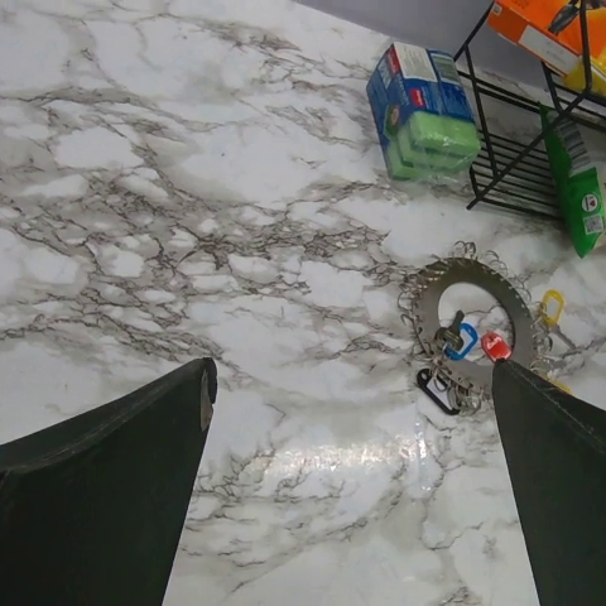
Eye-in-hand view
Q: Which side border of the image, left or right, has less space between it and the black clip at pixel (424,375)?
A: right
Q: Which edge of the photo, left or right, is the black clip nearer to?
A: right
Q: Panning which way, left or right, would bring the red tag at pixel (494,346) through the centre of the view before it exits?
A: right
